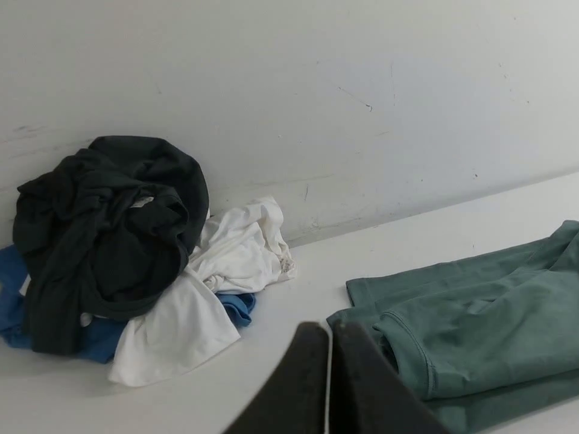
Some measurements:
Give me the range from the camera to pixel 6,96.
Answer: Close to 0.656 meters.
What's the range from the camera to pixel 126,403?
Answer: Estimated at 0.583 meters.
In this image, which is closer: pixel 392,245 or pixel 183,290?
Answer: It looks like pixel 183,290 is nearer.
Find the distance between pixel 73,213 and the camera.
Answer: The camera is 0.659 meters from pixel 73,213.
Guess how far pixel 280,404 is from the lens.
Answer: Depth: 0.081 meters.
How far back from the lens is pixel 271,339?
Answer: Looks like 0.630 meters.
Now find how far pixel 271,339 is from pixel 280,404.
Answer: approx 0.561 meters
